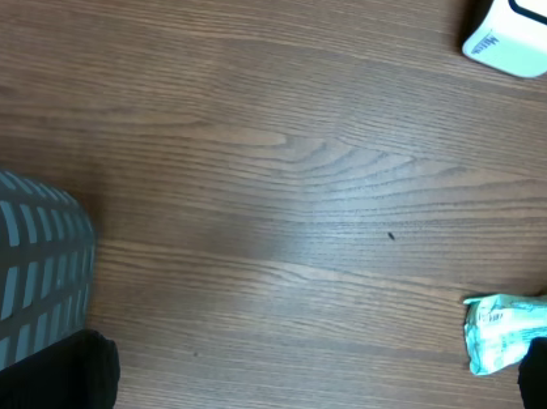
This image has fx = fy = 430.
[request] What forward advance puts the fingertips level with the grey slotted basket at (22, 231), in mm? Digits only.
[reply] 121
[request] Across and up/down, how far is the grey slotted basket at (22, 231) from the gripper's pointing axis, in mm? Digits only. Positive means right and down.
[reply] (-153, 37)
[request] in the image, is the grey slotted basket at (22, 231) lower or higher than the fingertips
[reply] higher
